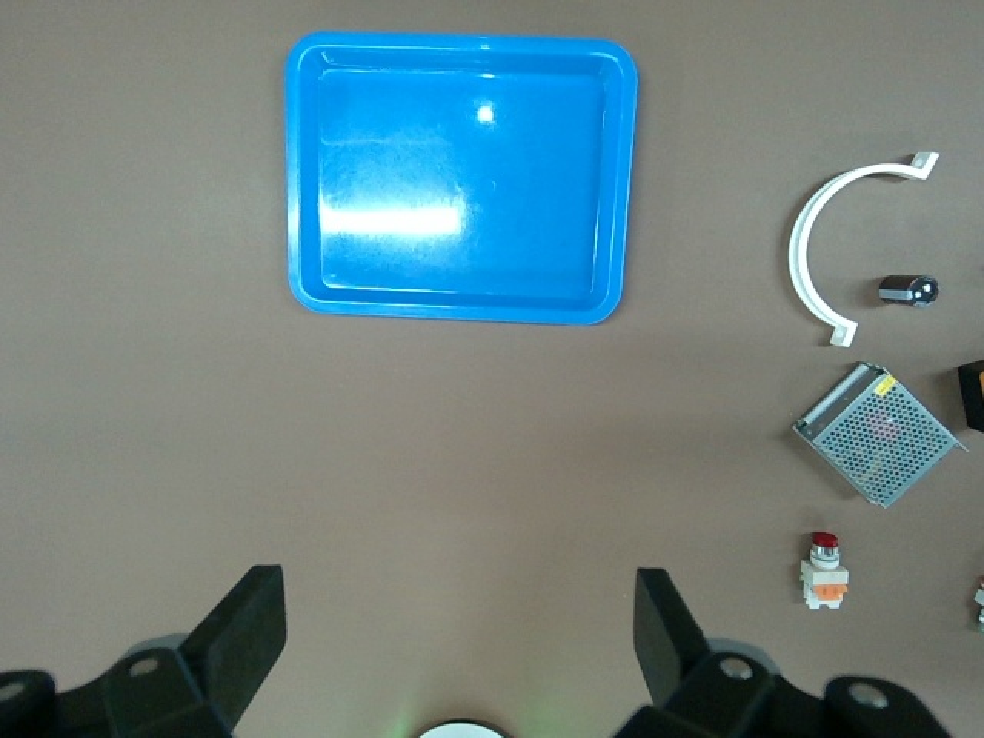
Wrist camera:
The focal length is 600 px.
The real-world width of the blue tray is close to 0.332 meters.
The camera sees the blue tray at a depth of 0.596 meters.
